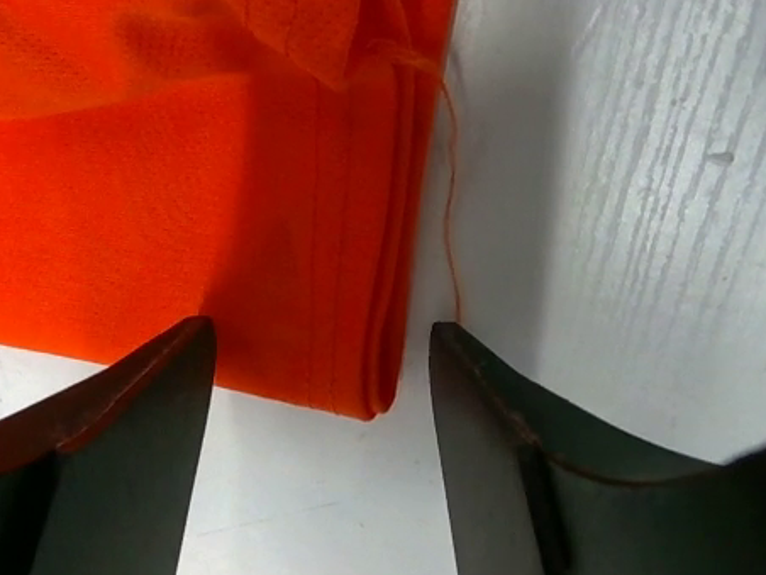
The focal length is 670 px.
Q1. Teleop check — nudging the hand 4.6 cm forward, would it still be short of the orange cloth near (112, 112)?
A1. no

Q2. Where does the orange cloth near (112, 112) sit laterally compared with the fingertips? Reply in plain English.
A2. The left/right gap between the gripper fingers and the orange cloth near (112, 112) measures 45 mm left.

